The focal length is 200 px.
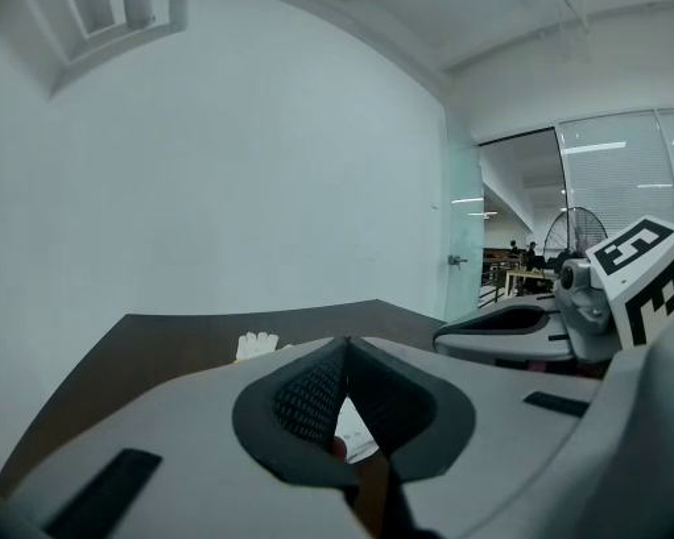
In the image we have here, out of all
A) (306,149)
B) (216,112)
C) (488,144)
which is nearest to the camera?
(216,112)

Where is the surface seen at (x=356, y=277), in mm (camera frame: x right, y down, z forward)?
(113, 47, 1142)

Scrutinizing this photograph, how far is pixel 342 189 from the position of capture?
1.018m

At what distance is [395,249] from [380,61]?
59.61 inches

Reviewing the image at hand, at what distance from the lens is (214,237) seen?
730 millimetres

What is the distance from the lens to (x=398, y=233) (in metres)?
1.299

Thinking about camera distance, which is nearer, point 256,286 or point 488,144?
point 256,286

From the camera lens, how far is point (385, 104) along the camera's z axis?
1.115m

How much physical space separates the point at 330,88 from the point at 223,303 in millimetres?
1270

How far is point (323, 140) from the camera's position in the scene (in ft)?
3.003

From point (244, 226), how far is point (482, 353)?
0.864 m

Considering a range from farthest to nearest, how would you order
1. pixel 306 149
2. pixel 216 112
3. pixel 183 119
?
pixel 306 149, pixel 216 112, pixel 183 119

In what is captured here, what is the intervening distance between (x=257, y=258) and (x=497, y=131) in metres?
2.906

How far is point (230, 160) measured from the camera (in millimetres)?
705

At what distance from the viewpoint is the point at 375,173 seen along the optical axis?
1128 millimetres

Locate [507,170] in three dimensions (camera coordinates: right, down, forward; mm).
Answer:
(3706, -2051, 3147)

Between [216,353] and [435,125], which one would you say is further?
[435,125]

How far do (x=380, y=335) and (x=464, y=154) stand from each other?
86.72 inches

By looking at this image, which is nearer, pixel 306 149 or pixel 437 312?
pixel 306 149

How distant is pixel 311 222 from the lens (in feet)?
3.121

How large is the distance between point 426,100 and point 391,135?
2.726ft

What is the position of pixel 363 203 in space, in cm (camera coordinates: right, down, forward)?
(15.3, -38.3, 110.6)

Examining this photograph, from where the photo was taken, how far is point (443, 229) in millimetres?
1628
